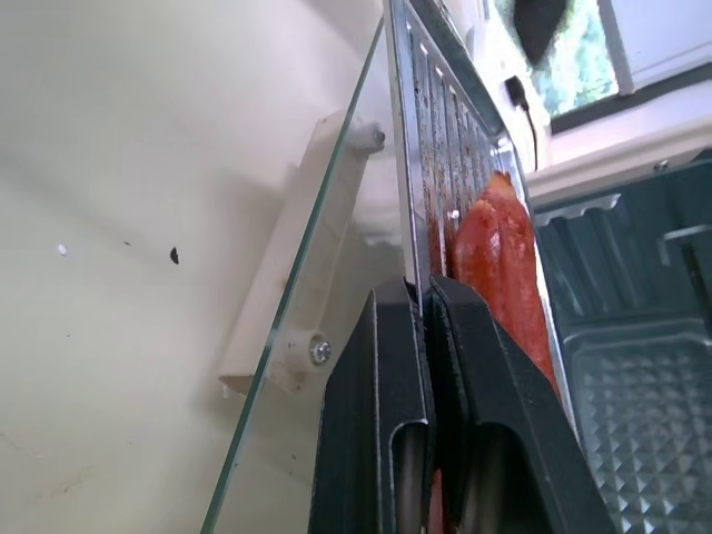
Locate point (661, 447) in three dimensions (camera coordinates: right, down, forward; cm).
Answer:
(19.6, 11.4, 27.3)

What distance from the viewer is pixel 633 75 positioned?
0.96 metres

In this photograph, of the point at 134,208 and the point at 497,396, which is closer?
the point at 497,396

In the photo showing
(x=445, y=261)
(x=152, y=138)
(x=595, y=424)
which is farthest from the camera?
(x=595, y=424)

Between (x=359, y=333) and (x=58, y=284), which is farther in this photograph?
(x=58, y=284)

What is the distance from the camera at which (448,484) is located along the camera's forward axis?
0.07 meters

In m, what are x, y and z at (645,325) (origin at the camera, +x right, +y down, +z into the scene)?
(0.218, 0.043, 0.319)

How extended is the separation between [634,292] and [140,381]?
320 millimetres

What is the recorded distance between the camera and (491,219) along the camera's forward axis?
0.388 feet

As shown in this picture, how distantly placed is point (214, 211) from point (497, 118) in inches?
5.56

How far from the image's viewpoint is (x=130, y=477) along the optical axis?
0.13m

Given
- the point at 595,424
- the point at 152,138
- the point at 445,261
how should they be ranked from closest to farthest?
1. the point at 445,261
2. the point at 152,138
3. the point at 595,424

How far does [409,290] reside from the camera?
91mm

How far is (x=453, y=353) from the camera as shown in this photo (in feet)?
0.22

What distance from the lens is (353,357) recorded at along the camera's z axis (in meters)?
0.07

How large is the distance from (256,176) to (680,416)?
30.2 cm

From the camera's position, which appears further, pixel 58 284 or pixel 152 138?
pixel 152 138

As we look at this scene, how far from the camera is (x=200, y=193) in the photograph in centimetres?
18.1

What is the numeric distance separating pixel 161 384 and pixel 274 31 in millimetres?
208

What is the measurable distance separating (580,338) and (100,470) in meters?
0.34

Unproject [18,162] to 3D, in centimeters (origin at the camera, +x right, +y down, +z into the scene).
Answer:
(-9.9, -3.1, 12.8)

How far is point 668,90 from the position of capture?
89.7cm
